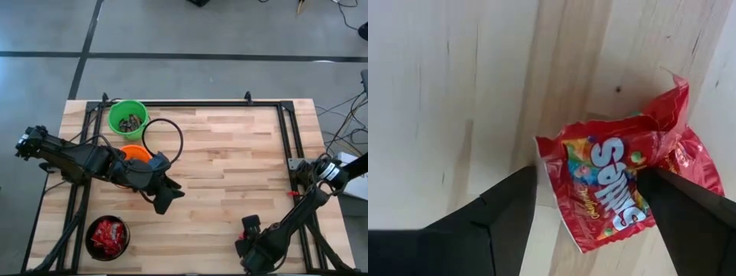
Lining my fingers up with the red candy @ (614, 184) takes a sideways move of 0.4 cm to the right.
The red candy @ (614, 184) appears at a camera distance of 9.3 cm.
